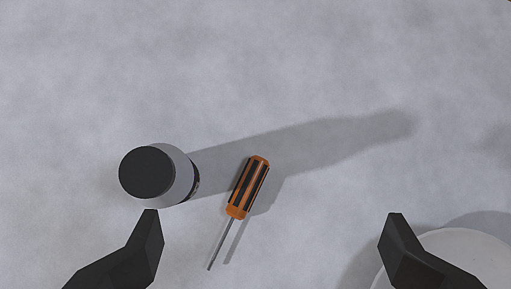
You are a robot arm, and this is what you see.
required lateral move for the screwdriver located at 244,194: left
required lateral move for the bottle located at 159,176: left
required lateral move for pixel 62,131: left
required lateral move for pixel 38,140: left
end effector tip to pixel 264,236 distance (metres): 0.19
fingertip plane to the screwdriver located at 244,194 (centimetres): 13
